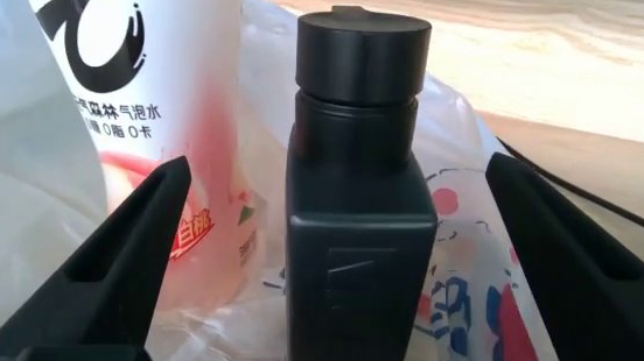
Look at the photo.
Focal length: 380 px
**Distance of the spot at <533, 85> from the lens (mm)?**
~382mm

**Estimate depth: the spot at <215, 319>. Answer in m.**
~0.18m

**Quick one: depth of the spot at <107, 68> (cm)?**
~12cm

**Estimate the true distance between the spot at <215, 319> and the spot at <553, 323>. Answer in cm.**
~14cm

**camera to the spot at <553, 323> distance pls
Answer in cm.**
~9cm

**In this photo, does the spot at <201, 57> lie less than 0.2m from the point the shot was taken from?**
Yes

